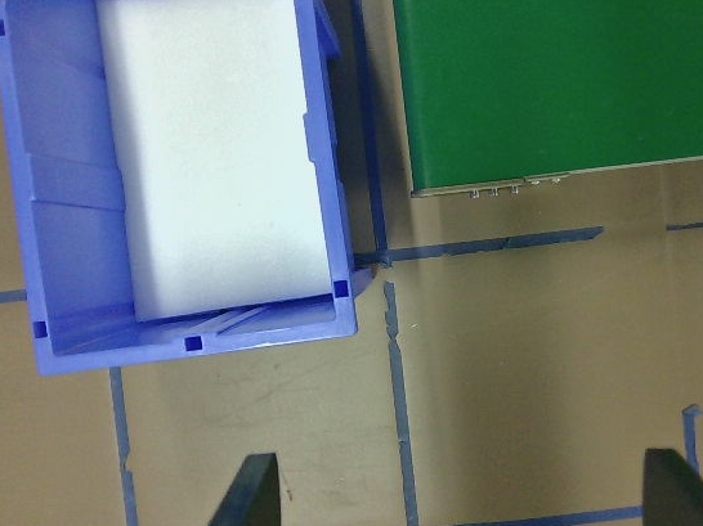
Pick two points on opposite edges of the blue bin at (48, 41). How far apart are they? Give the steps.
True span ≈ 21.2 cm
Edges: (11, 164), (332, 121)
Span in the image = √((332 − 11)² + (164 − 121)²) = 324 px
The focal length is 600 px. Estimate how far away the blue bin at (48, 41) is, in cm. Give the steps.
Distance from the camera = focal length × true span ÷ span in the image = 600 × 21.2 ÷ 324 = 39.3 cm
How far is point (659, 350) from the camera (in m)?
0.494
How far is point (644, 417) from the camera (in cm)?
49.6
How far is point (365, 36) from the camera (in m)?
0.494
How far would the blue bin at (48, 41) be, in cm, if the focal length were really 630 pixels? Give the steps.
Distance from the camera = focal length × true span ÷ span in the image = 630 × 21.2 ÷ 324 = 41.2 cm
